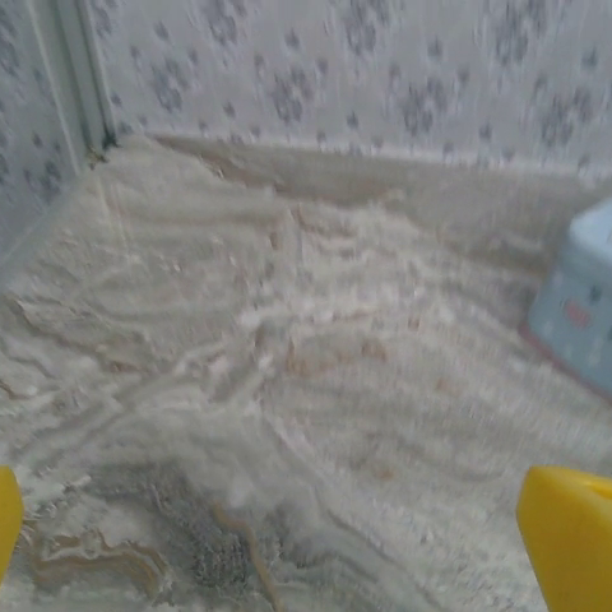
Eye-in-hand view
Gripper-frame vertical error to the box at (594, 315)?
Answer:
3.6 centimetres down
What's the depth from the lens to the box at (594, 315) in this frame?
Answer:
approximately 24.2 centimetres
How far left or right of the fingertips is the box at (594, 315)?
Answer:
16.0 centimetres right
